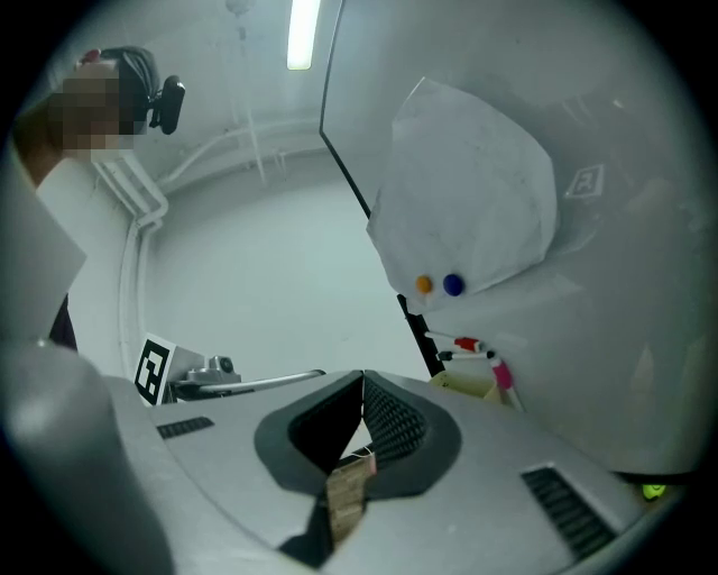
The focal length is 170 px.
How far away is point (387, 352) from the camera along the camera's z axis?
1.40 m

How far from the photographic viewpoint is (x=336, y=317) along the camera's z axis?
140.4 centimetres

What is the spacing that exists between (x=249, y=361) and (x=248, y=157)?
6.997ft

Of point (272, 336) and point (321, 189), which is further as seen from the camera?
point (321, 189)

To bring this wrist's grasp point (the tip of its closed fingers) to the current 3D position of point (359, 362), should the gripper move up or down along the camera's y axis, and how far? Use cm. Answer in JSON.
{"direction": "down", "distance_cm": 58.1}

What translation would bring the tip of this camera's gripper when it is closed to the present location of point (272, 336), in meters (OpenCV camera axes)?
(-0.713, 0.360, 1.152)

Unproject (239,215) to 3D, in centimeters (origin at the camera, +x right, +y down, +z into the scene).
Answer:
(-126.3, -73.8, 147.5)

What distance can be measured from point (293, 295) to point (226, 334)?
26.88 inches

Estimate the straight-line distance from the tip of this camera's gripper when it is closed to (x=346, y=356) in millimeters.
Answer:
1332

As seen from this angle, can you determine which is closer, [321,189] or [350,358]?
[350,358]

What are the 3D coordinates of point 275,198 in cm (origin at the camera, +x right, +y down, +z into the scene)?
(-92.0, -94.8, 160.5)

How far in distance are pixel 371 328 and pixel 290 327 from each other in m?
0.69

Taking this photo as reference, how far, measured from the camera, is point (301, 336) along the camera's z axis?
130.4cm

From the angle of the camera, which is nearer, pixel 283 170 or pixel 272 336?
pixel 272 336

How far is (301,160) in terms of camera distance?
1.82m

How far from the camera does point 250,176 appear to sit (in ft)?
5.33

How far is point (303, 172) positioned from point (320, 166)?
0.766 feet

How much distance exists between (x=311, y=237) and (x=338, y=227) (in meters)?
0.29

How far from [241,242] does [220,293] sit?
52.6 centimetres

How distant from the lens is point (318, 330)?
134.4cm

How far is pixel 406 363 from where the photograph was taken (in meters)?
1.40

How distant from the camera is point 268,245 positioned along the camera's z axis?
1456 mm

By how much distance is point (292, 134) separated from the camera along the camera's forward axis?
147.5cm

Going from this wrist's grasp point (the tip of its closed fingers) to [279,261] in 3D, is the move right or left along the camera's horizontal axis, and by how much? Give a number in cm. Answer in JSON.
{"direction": "left", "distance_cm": 72.1}

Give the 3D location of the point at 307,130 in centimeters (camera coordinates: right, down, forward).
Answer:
(-62.0, -183.1, 154.0)
